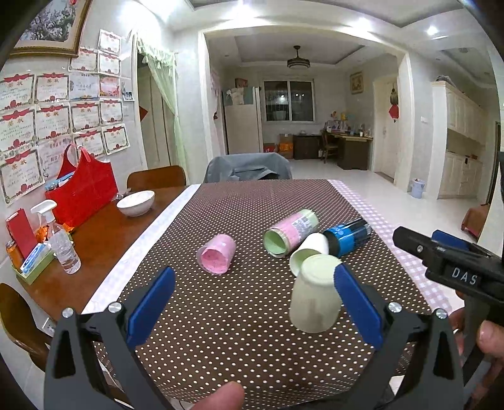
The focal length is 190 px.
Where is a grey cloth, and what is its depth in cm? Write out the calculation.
Location: (268, 165)
Opposite edges: (207, 169), (289, 165)
Size in the image = √((289 − 207)² + (169 − 165)²) = 82 px
Actual size ≈ 49.3 cm
Distance = focal length × actual size / size in the image = 190 × 49.3 / 82 = 114.2 cm
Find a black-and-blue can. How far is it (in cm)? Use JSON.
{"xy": [349, 237], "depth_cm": 36.1}
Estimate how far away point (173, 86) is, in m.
1.89
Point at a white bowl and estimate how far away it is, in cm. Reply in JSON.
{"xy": [134, 208], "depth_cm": 61.2}
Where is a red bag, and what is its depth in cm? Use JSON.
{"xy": [91, 187], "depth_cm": 69.4}
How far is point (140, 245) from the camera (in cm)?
46.7
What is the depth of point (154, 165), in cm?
225.6
